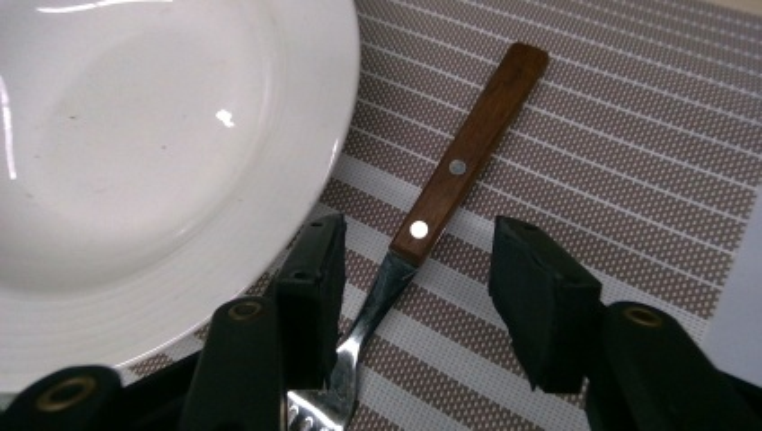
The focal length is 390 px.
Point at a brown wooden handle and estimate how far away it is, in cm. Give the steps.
Position in the image: (520, 70)
Edges: (453, 142), (486, 163)
Size in the image = sqrt((486 - 453)^2 + (163 - 142)^2) = 39 px
Actual size: about 1.5 cm
Distance = focal length * actual size / size in the image = 390 * 1.5 / 39 = 15.0 cm
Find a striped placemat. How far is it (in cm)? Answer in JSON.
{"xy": [626, 166], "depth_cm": 15.2}
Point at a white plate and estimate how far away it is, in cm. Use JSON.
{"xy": [178, 101], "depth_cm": 17.8}
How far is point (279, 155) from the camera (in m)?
0.143
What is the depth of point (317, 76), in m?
0.144
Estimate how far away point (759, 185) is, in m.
0.143
